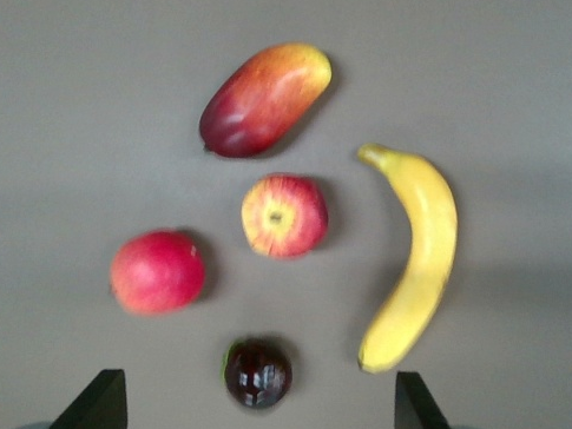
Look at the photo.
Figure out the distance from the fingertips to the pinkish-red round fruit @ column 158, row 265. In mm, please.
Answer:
237
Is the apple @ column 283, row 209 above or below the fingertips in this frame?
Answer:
above
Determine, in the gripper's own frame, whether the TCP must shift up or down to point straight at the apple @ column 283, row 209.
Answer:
up
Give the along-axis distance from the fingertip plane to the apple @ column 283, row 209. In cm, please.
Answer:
19.3
